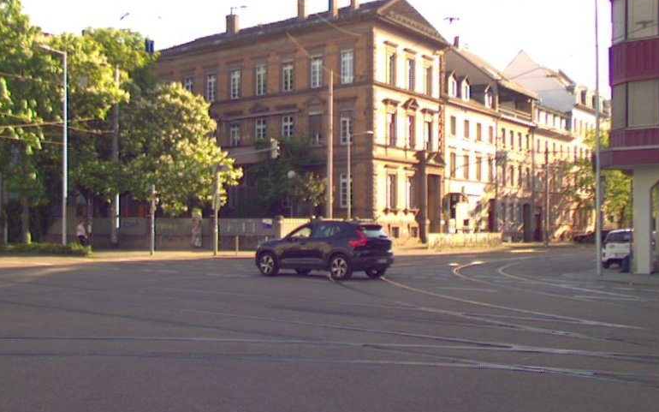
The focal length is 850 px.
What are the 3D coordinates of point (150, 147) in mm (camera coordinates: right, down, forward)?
(-10184, -3213, 47558)

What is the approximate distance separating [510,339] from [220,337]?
365 cm

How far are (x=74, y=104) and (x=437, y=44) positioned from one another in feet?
105

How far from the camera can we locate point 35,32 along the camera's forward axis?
43597 mm

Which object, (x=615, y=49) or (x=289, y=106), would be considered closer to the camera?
(x=615, y=49)

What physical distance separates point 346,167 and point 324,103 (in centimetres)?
487

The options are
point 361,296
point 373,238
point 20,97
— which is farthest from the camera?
point 20,97

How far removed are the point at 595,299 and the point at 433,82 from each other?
2014 inches

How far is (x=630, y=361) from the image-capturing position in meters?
9.27

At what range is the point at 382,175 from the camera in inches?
2338

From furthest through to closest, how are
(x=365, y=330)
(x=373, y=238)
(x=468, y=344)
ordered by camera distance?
(x=373, y=238), (x=365, y=330), (x=468, y=344)

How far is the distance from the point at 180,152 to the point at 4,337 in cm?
3797

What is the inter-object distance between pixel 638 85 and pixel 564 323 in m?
16.8

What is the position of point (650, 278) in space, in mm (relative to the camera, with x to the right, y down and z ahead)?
(8410, 1861, 23357)

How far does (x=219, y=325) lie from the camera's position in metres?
12.2

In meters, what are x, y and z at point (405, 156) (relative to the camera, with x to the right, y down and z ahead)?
(5.30, -3.49, 62.18)

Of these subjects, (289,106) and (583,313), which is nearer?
(583,313)

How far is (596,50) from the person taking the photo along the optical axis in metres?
27.8

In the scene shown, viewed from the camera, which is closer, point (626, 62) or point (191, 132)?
point (626, 62)

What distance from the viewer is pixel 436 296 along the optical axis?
17374 mm

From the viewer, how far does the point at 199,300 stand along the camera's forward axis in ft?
52.0

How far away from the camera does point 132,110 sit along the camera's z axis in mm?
58015

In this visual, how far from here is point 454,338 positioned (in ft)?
36.1
